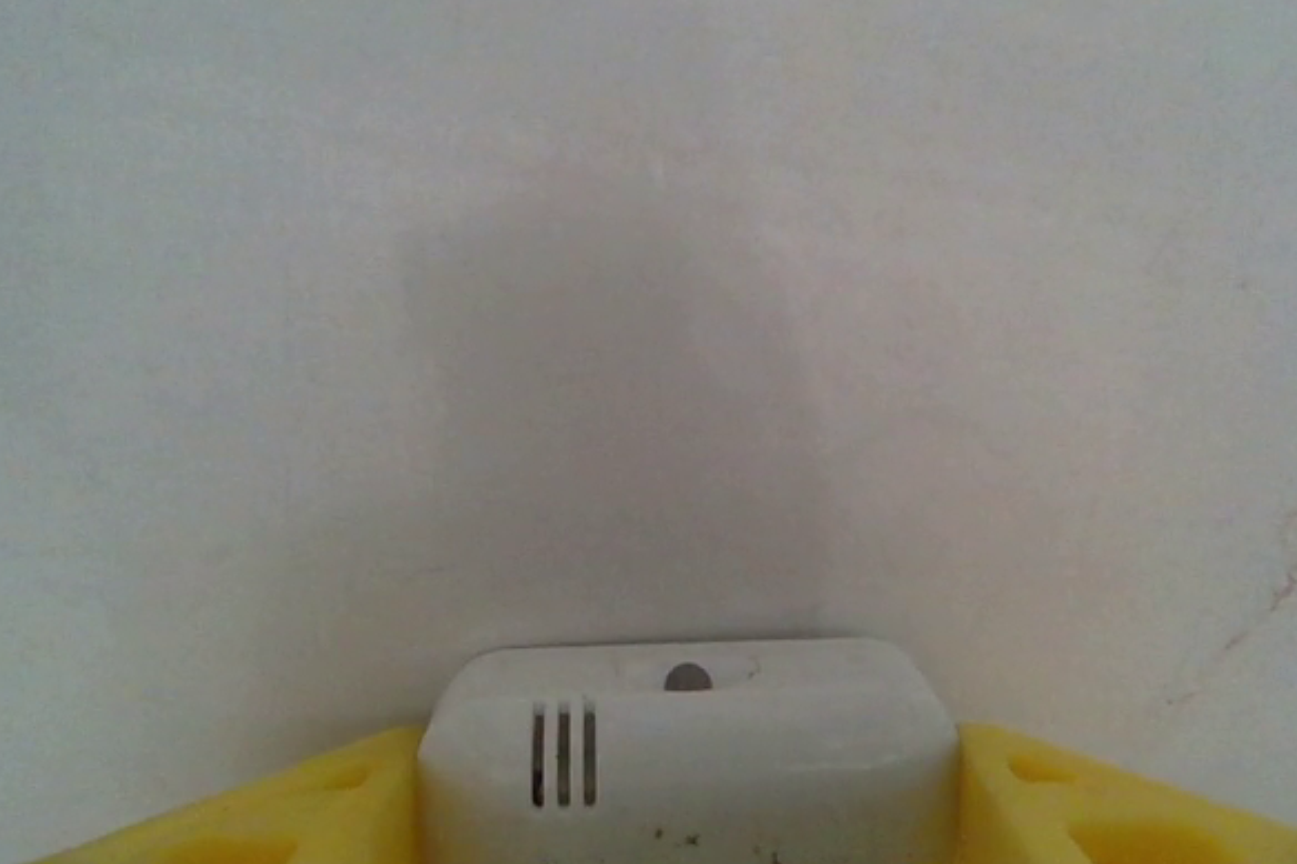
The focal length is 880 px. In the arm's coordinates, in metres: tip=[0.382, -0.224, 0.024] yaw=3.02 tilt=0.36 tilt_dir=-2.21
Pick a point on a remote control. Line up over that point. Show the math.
Remote control: at (689, 809)
Spot straight below the gripper: (690, 776)
Error right in the picture ≈ -0.003 m
Error up in the picture ≈ 0.007 m (as if seen from straight overhead; perspective puts the point's pixel below the landing spot)
Picture right, in the arm's axes = (cos(yaw), sin(yaw)) = (cos(3.02), sin(3.02)) = (-0.993, 0.121)
Picture up, in the arm's axes = (-sin(yaw), cos(yaw)) = (-0.121, -0.993)
Move = error right * picture right + error up * picture up = -0.003 * (-0.993, 0.121) + 0.007 * (-0.121, -0.993) = (0.002, -0.007) m
Target = tip + move = (0.382, -0.224) + (0.002, -0.007) = (0.384, -0.231) m
Distance to move = sqrt(0.002^2 + (-0.007)^2) = 0.007 m
Lined up before moving (within 0.02 m)? 0.007 < 0.02, so yes
